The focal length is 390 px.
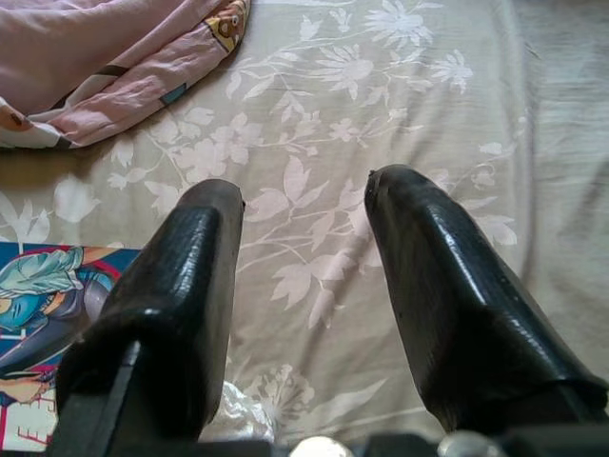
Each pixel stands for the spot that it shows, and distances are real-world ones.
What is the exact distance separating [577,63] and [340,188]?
350mm

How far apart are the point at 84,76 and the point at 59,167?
9.7 centimetres

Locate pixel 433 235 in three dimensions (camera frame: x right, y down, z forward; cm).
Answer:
(2.3, 0.2, 6.7)

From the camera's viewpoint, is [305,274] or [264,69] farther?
[264,69]

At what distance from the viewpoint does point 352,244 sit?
0.347 m

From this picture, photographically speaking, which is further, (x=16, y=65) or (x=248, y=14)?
(x=248, y=14)

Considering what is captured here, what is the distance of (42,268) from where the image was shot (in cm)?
31.8

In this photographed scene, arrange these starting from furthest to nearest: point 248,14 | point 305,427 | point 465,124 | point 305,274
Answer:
point 248,14 > point 465,124 > point 305,274 > point 305,427

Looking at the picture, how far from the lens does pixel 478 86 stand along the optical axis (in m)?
0.441

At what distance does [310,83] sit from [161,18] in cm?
17.3

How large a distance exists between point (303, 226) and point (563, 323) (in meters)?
0.235

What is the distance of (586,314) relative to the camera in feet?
1.056

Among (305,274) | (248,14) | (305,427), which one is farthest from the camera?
(248,14)

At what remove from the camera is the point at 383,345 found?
0.311 meters

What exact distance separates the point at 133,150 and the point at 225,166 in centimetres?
9.7

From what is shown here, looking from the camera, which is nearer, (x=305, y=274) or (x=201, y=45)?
(x=305, y=274)

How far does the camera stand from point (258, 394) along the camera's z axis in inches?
11.32

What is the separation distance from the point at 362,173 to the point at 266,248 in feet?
0.404

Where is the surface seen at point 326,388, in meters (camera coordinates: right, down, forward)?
(0.018, 0.124, 0.293)

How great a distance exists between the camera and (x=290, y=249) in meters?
0.344

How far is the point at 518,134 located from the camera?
407mm

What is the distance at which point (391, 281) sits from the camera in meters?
0.089

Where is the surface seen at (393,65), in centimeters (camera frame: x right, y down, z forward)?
(10.8, -19.2, 45.6)
